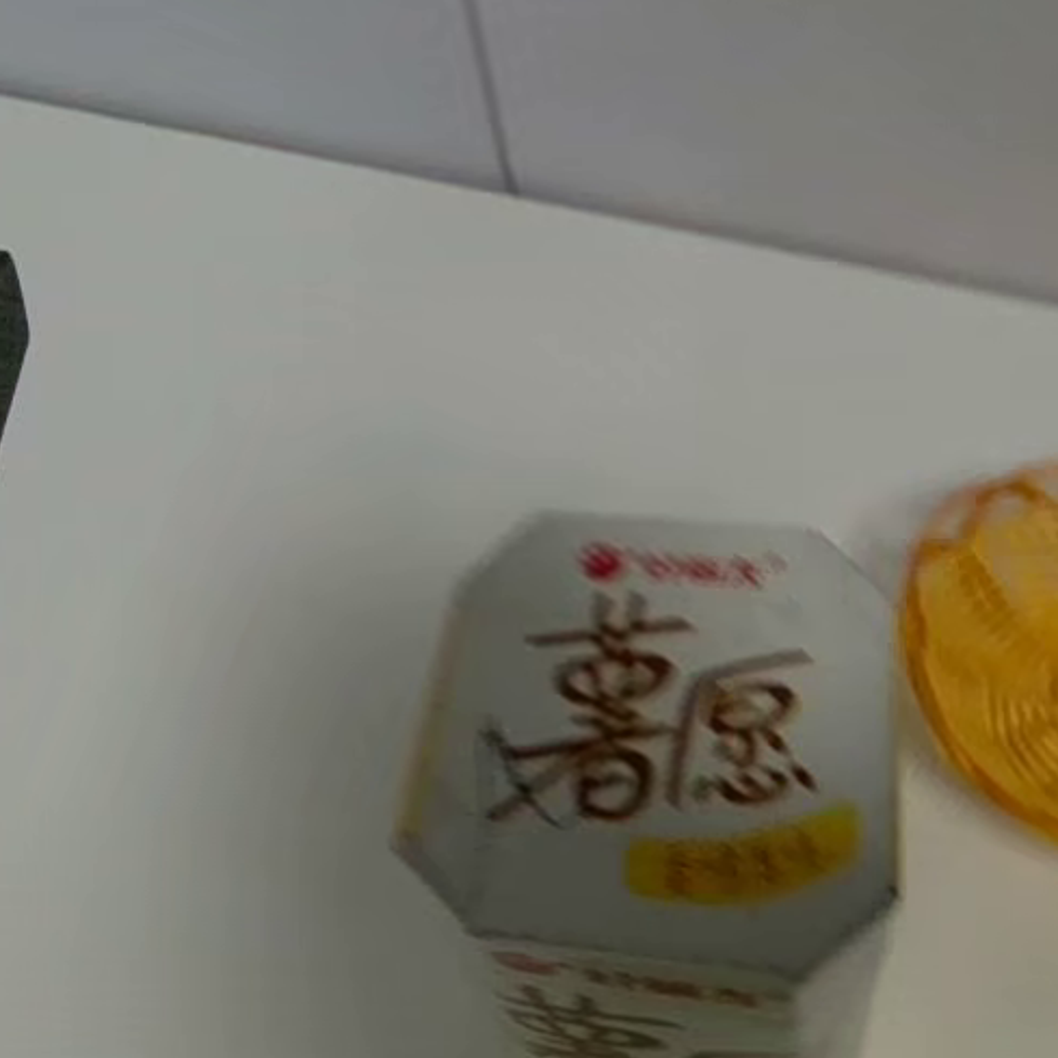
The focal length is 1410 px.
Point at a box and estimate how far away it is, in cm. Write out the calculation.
Position in the image: (647, 784)
Edge pixels: (402, 795), (894, 830)
Apparent size = √((894 − 402)² + (830 − 795)²) = 493 px
Actual size ≈ 6.0 cm
Distance = focal length × actual size / apparent size = 1410 × 6.0 / 493 = 17.2 cm
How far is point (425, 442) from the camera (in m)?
0.479
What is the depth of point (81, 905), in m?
0.401
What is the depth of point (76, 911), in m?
0.401
